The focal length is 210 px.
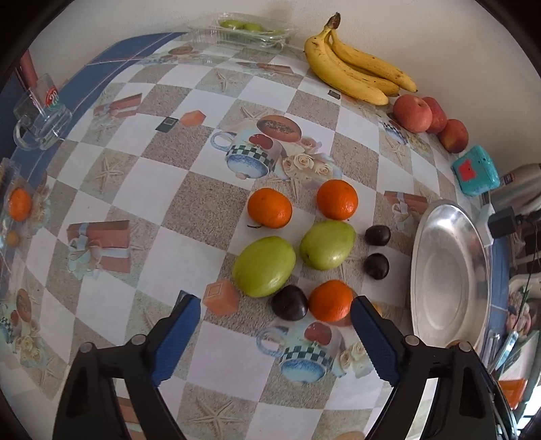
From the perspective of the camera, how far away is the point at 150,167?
18.0cm

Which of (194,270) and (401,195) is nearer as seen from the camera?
(194,270)

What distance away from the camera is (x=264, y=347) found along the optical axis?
0.517ft

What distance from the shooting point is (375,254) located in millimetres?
186

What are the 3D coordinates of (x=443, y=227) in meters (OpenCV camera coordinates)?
(0.250, -0.016, 0.232)

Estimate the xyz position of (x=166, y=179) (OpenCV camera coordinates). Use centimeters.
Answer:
(-10.7, -5.8, 18.0)

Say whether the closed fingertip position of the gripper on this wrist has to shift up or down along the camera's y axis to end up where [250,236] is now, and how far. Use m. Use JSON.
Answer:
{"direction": "up", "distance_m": 0.036}

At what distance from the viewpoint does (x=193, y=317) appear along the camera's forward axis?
3.81 inches

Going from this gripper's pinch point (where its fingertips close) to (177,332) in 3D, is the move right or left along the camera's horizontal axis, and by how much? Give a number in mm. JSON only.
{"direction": "left", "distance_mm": 43}

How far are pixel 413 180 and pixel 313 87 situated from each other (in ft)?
0.672

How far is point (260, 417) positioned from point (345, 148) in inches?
12.08

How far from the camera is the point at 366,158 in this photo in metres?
0.231

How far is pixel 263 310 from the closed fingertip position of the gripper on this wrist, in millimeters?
45

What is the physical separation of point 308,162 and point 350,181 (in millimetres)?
53

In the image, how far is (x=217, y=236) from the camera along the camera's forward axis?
176 millimetres

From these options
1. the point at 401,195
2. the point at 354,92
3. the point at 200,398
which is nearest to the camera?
the point at 200,398

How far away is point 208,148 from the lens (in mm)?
197

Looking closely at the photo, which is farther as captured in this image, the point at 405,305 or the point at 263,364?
the point at 405,305

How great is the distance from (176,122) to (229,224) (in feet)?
0.486

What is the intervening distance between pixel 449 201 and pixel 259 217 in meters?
0.262

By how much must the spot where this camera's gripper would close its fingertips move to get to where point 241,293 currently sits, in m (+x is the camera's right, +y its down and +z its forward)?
(-0.027, 0.011, 0.037)

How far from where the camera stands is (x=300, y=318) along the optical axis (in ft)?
0.513

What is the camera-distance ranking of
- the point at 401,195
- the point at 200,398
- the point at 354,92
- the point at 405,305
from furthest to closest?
the point at 354,92, the point at 401,195, the point at 405,305, the point at 200,398

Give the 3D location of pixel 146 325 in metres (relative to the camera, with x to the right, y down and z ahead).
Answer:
(-0.111, 0.075, 0.144)

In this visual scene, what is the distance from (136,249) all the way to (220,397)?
15.2 cm

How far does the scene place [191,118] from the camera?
0.666 ft

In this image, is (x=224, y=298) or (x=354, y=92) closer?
(x=224, y=298)
